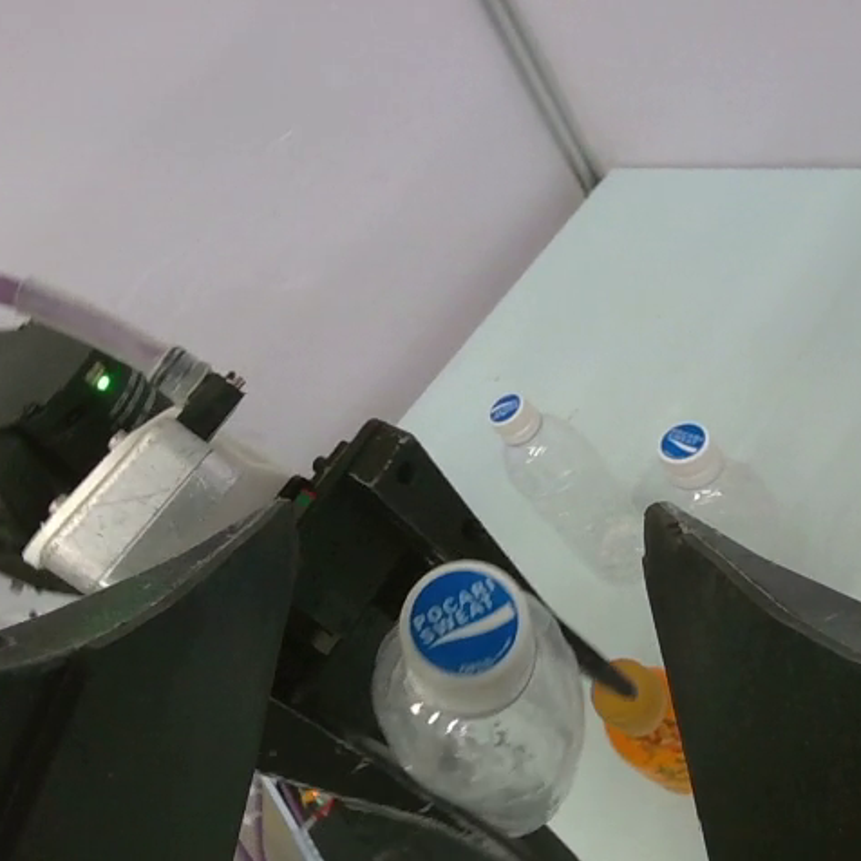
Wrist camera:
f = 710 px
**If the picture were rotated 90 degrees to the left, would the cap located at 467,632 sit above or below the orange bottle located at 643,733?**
below

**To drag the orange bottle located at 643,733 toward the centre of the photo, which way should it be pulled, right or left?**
left

